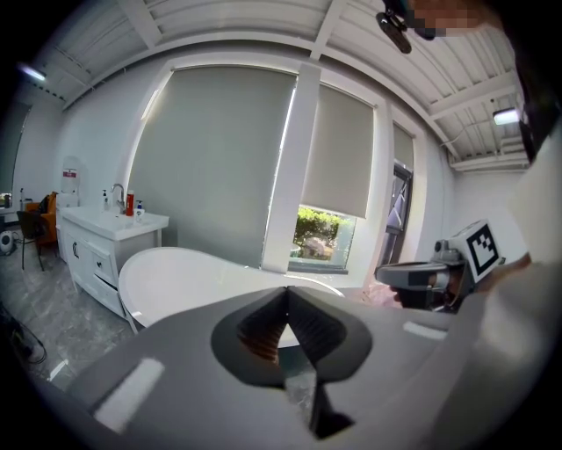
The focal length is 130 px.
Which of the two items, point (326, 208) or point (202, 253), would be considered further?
point (326, 208)

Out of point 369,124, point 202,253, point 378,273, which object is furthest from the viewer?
point 369,124

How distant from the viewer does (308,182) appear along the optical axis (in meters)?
1.123

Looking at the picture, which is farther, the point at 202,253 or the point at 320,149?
the point at 320,149

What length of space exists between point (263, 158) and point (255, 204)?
401 mm

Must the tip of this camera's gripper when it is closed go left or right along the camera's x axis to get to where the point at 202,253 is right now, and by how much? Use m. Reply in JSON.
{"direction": "left", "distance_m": 0.607}

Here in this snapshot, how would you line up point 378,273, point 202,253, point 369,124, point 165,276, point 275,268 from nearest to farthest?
point 378,273 → point 165,276 → point 202,253 → point 275,268 → point 369,124

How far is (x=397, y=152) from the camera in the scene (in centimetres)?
125.7

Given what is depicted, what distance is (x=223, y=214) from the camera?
105.4 centimetres

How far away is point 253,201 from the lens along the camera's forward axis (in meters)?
1.083

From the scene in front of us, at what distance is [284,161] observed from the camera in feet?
3.096

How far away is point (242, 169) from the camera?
1037mm

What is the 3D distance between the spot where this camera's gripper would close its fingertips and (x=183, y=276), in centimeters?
95.1

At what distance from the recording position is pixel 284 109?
1.017 meters

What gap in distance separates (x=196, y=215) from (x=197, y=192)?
0.669 ft

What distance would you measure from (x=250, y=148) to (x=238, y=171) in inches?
8.93

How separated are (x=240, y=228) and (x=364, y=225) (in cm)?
125.6

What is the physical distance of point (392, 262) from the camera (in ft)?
5.115

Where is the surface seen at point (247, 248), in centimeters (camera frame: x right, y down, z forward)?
(-32.3, 21.2, 112.0)

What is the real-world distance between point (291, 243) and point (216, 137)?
3.655 feet

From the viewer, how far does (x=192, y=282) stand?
0.755 m

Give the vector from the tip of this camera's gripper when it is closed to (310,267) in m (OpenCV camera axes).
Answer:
(0.277, 0.422, 1.273)

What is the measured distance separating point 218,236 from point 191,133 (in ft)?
3.233

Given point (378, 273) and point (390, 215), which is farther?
point (390, 215)

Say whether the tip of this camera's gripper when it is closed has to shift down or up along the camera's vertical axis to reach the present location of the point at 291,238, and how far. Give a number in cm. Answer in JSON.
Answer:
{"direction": "down", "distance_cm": 6.0}

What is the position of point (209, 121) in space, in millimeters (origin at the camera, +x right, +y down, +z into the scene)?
(-678, -929, 926)

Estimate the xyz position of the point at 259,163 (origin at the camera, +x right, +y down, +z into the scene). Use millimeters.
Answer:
(-210, -518, 1052)
